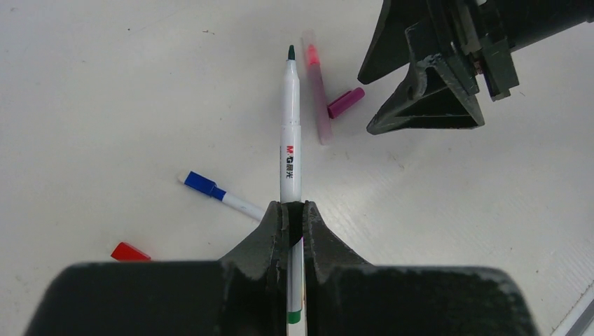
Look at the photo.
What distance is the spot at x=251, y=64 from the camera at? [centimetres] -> 29.3 centimeters.
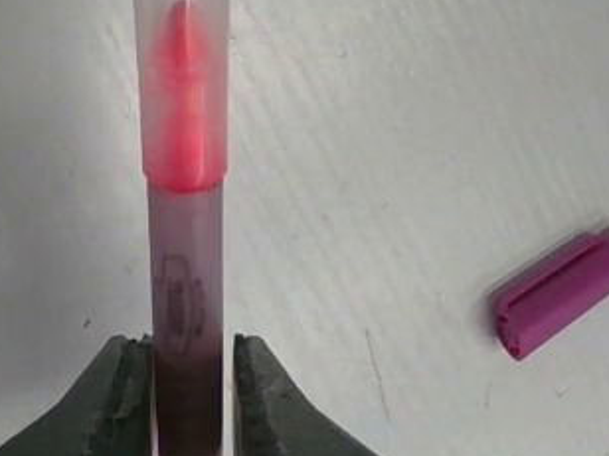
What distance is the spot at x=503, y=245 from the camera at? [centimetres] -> 21.2 centimeters.
